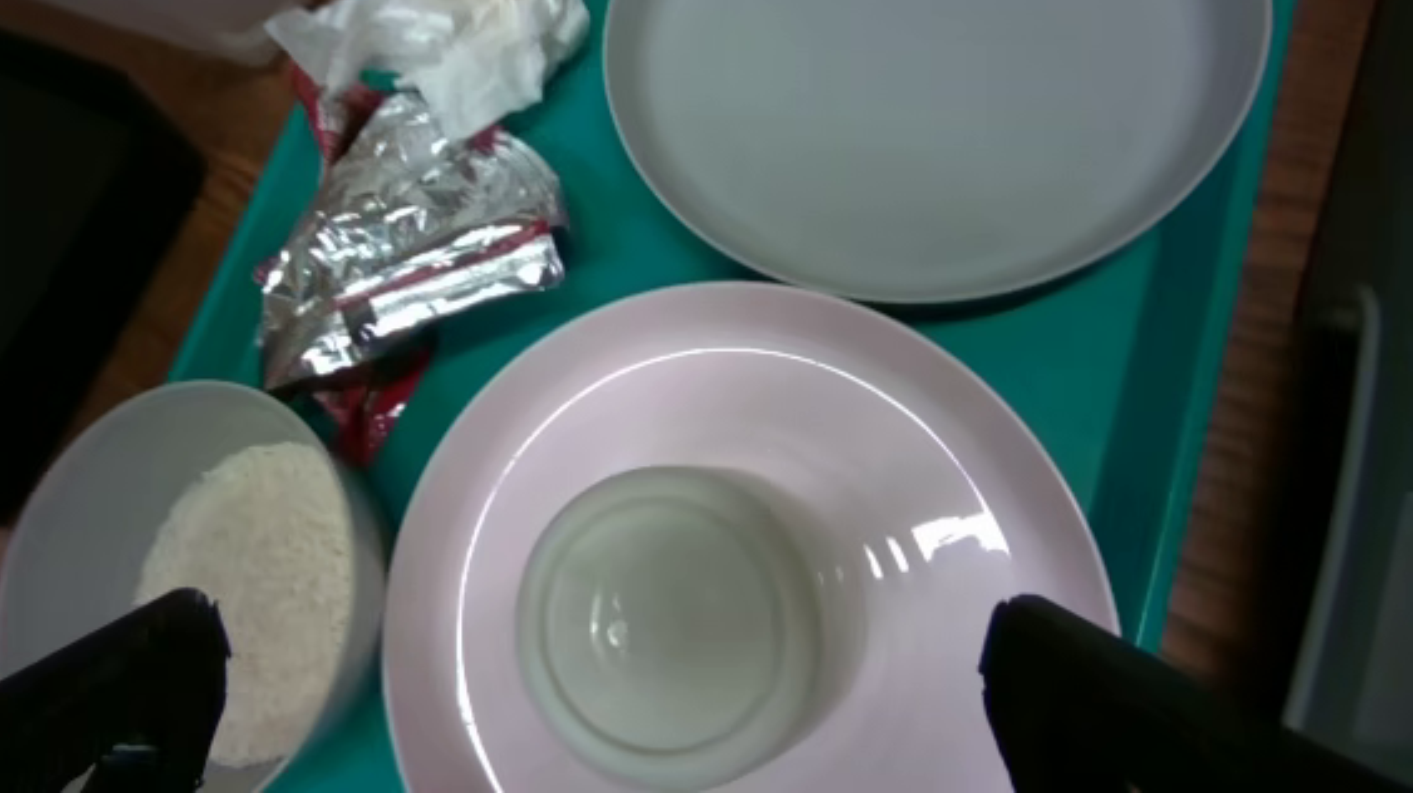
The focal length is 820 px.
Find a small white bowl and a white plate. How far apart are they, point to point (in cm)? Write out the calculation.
Small white bowl: pixel (161, 440), depth ≈ 26.1 cm
White plate: pixel (929, 74), depth ≈ 25.5 cm
Gap across the image ≈ 27.0 cm
Depth gap = 26.1 − 25.5 = 0.6 cm
Straight-line distance = √(gap across the image² + depth gap²) = √(27.0² + 0.6²) = 27.0 cm
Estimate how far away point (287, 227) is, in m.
0.301
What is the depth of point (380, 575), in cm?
23.1
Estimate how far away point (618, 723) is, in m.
0.144
